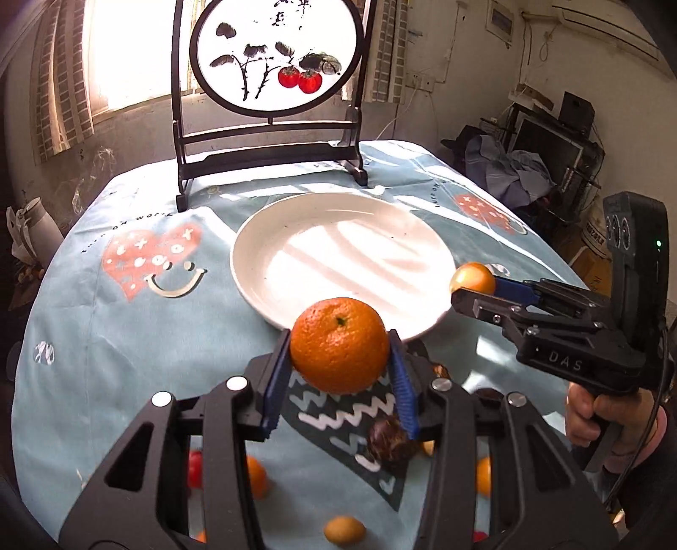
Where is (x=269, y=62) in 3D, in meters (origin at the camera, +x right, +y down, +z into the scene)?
(-0.119, -0.354, 0.332)

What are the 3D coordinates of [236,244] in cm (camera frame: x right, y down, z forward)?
(-11.3, -2.6, 27.1)

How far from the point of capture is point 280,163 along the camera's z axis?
469 millimetres

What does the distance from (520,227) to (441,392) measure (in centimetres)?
52.9

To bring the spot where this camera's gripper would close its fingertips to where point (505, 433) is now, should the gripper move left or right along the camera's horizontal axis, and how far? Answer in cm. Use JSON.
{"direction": "right", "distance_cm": 4.7}

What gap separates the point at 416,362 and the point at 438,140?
1.459 m

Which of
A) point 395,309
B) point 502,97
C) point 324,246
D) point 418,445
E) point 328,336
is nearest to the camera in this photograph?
point 328,336

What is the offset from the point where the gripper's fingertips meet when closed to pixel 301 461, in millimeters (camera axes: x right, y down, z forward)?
(-28, 111, 24)

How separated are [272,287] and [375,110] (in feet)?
3.528

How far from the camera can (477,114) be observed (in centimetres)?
116.7

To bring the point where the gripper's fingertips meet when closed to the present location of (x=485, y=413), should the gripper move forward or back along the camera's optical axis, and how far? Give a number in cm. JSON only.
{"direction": "back", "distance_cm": 7.0}

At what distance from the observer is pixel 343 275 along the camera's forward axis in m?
0.295

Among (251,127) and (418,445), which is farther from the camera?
(251,127)

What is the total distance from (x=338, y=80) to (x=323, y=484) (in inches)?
21.50

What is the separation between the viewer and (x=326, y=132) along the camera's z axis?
1.051m

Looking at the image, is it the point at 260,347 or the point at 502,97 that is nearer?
the point at 260,347

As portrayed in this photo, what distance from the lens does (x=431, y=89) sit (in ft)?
3.436

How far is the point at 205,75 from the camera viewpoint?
0.318 meters

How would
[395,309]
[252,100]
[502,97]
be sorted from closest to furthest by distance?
[395,309], [252,100], [502,97]

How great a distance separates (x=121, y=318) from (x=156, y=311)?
0.046 metres

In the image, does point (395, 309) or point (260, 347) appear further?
point (395, 309)

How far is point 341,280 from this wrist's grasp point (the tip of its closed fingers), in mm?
160

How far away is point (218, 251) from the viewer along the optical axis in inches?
12.10

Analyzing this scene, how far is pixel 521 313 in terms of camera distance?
0.398 feet

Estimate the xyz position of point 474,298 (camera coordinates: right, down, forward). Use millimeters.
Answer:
(90, 20, 155)

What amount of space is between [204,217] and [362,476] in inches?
14.72

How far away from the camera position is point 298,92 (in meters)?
0.382
